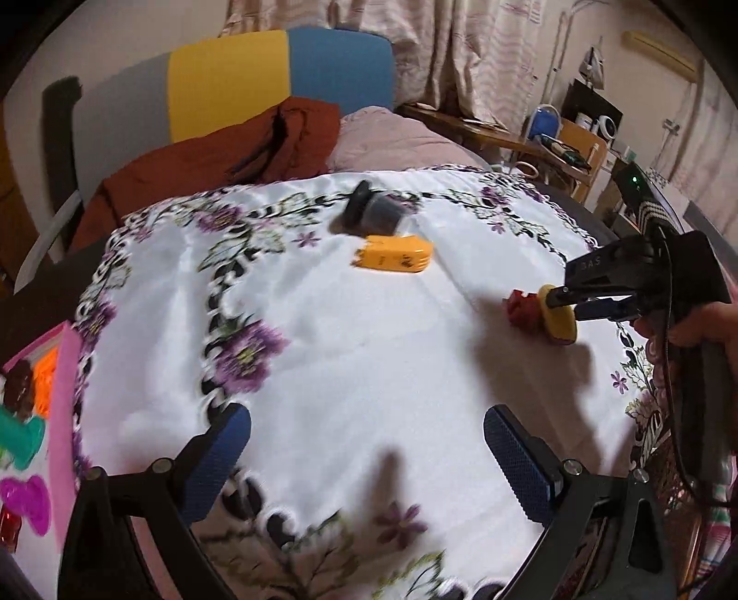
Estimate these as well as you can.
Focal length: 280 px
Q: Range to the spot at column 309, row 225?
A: 30.1 centimetres
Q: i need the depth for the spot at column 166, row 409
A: 15.6 centimetres
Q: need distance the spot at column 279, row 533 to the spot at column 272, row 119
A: 78.0 centimetres
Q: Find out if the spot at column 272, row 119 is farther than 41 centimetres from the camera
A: yep
